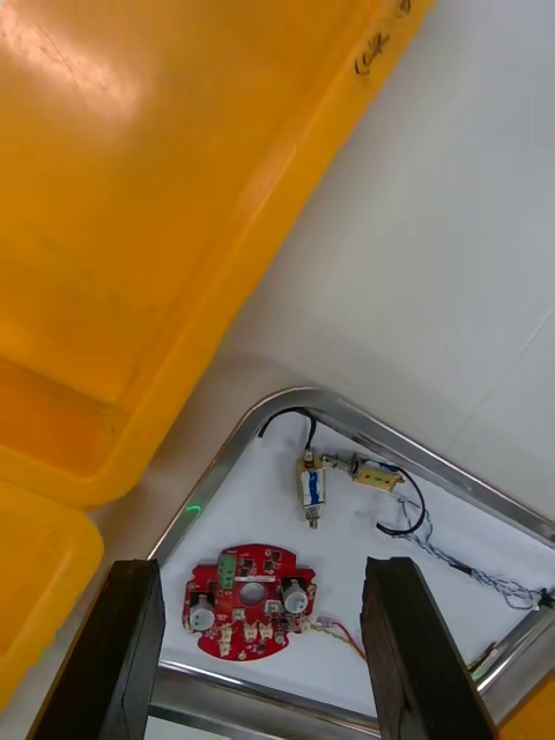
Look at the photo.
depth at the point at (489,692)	38.7 cm.
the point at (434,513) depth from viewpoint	32.8 cm.
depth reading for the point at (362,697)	38.2 cm.
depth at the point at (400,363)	28.6 cm.
